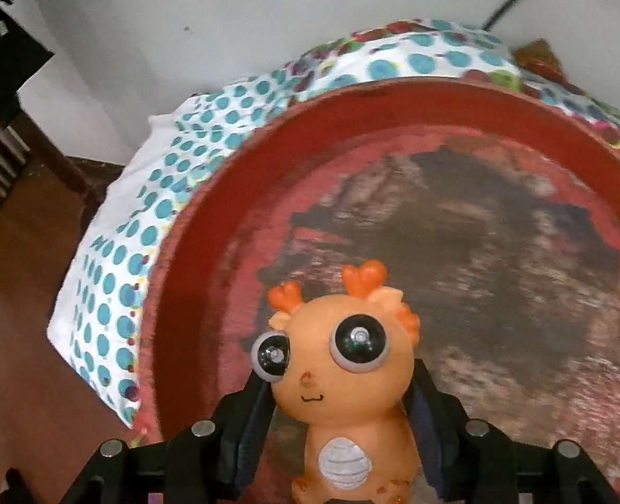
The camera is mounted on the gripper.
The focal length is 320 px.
| distance camera to the spot at pixel 277,42 | 408mm |
| estimated depth of the spot at pixel 239,71 | 484mm |
| camera range gap the spot at pixel 167,32 over the spot at pixel 519,289 | 295mm |
| the spot at pixel 588,114 to the spot at pixel 276,256 depth separation | 32mm |
| the spot at pixel 217,281 distance to camera | 177mm |
| the spot at pixel 588,114 to the spot at pixel 167,32 straight line | 636mm |
